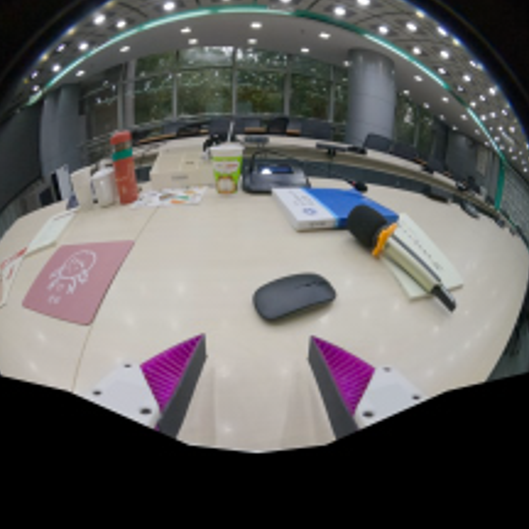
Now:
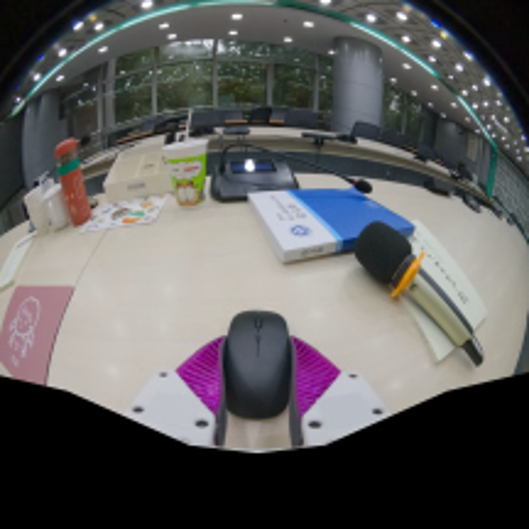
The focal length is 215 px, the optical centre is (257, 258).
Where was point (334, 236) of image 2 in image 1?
[333, 215]
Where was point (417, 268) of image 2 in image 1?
[390, 233]
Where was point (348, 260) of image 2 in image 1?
[344, 233]
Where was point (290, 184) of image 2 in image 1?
[303, 184]
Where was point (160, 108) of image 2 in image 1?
[178, 112]
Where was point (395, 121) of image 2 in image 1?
[408, 133]
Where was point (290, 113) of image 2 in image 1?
[306, 124]
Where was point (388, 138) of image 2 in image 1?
[399, 150]
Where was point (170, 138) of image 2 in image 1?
[209, 140]
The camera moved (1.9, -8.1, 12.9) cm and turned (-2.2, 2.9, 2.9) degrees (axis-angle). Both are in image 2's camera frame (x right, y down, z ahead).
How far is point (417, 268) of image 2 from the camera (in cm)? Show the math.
Same point in image 1: (390, 233)
Lens distortion: too large to triangulate
Estimated depth ≈ 20.5 cm
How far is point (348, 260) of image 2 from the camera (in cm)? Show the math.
Same point in image 1: (344, 233)
Lens distortion: too large to triangulate
Estimated depth ≈ 30.6 cm
